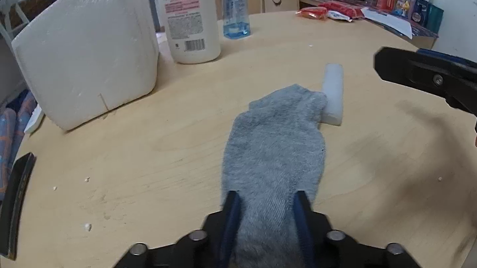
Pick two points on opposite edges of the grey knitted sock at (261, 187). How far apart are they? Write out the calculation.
Actual size ≈ 6.2 cm
Edge pixels: (222, 180), (314, 197)
Size in the image = √((314 - 222)² + (197 - 180)²) = 94 px
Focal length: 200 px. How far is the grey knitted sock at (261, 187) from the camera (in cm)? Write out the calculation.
Depth = focal length · actual size / size in the image = 200 · 6.2 / 94 = 13.2 cm
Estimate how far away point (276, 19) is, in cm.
40.6
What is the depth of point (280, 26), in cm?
36.7
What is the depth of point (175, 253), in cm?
6.0
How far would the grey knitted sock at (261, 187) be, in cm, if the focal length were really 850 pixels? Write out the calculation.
Depth = focal length · actual size / size in the image = 850 · 6.2 / 94 = 56.1 cm
